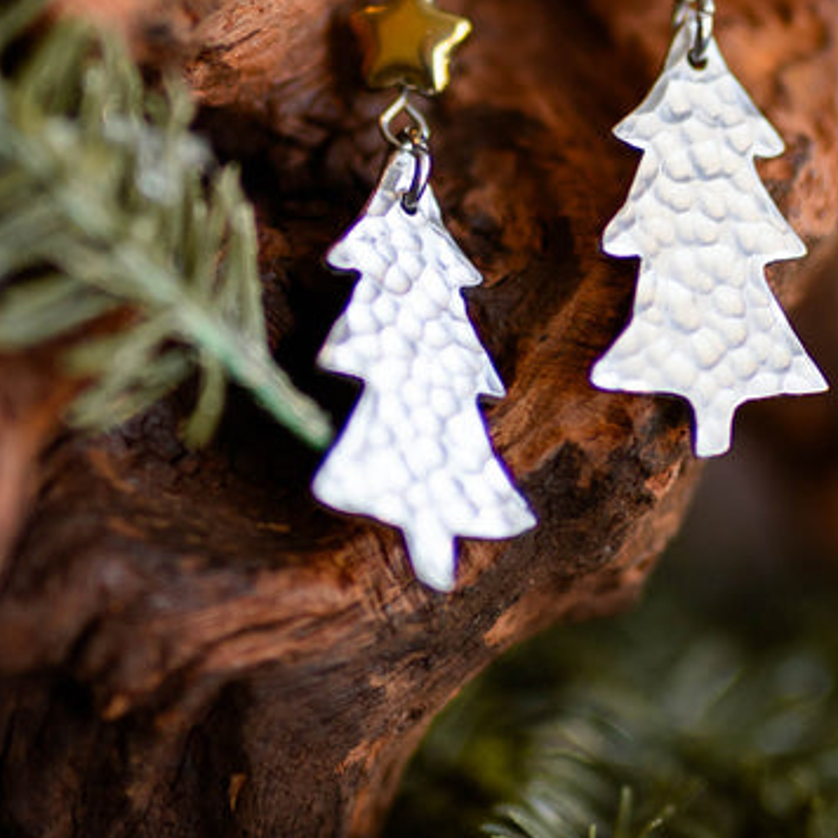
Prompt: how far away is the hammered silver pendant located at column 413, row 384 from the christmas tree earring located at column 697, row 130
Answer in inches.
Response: Close to 0.9 in.

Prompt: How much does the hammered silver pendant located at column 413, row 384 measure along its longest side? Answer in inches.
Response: around 0.9 in

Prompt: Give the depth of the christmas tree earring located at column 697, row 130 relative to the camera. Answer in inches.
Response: It's 6.0 in away.

